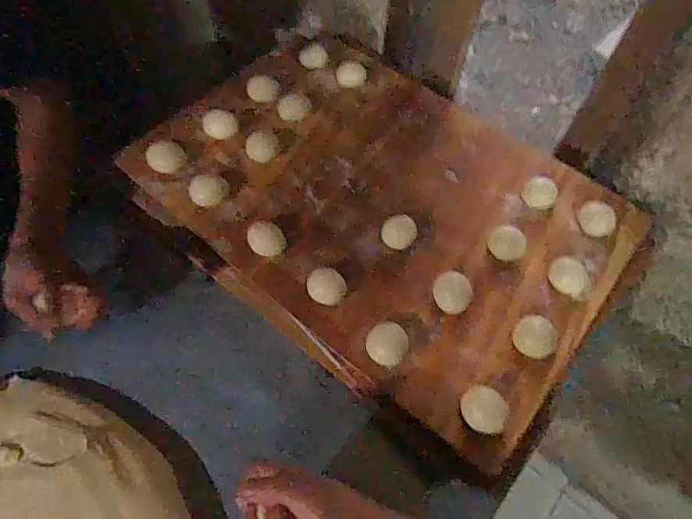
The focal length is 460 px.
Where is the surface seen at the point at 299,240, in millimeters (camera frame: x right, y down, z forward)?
(-58, -24, 573)

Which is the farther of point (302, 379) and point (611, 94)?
point (611, 94)

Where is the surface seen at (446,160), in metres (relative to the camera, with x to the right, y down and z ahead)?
(0.144, -0.142, 0.661)

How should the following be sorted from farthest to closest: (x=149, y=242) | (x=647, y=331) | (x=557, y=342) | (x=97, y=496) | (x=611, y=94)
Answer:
(x=647, y=331) → (x=611, y=94) → (x=149, y=242) → (x=557, y=342) → (x=97, y=496)

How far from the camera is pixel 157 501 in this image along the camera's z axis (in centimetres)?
43.9

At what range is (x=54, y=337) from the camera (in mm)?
504

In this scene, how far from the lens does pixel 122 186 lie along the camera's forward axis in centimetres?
60.1

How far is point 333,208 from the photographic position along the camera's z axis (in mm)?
606

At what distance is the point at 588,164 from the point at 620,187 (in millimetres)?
57

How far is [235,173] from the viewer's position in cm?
63.0

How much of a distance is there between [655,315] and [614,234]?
0.29m

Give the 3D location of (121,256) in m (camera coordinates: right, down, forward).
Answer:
(-0.276, -0.003, 0.564)

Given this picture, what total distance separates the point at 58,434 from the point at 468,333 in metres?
0.44

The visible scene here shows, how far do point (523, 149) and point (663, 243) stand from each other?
0.26 meters

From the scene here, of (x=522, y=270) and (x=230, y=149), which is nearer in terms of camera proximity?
(x=522, y=270)

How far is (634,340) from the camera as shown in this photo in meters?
0.84

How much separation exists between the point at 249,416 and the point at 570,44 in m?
0.68

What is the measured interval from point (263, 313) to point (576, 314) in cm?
37.0

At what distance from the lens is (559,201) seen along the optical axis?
618 millimetres

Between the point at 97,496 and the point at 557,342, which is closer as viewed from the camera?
the point at 97,496

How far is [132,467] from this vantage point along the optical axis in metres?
0.45

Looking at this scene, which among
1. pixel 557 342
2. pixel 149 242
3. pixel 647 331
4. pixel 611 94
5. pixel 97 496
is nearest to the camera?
pixel 97 496

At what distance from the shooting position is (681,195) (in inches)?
24.49
